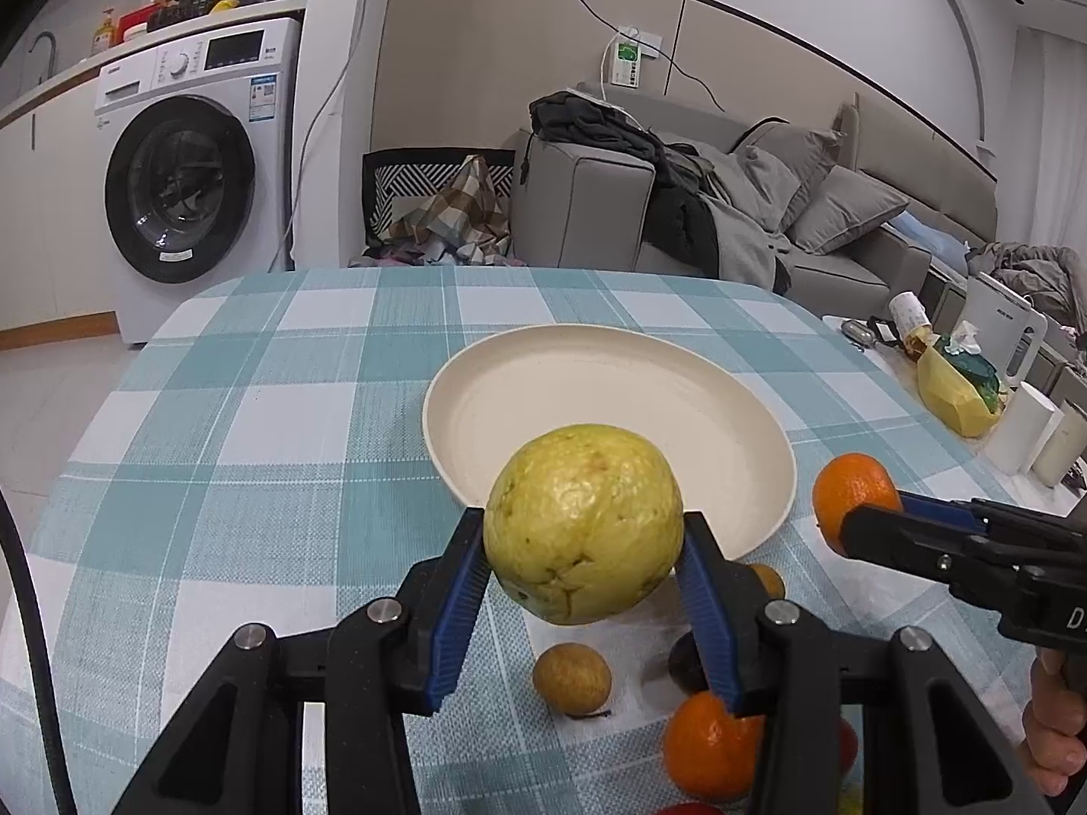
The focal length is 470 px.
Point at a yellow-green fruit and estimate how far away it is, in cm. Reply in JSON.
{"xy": [585, 514], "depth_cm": 9.1}
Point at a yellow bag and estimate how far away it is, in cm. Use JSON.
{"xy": [948, 394], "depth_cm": 52.5}
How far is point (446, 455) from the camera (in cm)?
21.0
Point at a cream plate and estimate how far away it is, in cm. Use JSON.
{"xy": [521, 384], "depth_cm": 28.2}
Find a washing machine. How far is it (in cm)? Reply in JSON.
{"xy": [234, 184], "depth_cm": 76.1}
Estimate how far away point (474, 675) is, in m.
0.142
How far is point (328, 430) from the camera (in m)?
0.228
